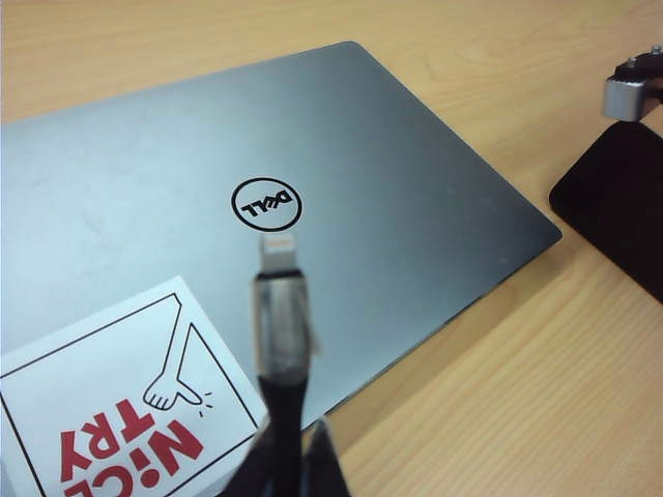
the Dell logo at (265,202) aperture needed: 4 centimetres
estimated 3D distance, the silver laptop at (141,188) to the Dell logo at (265,202): 7 centimetres
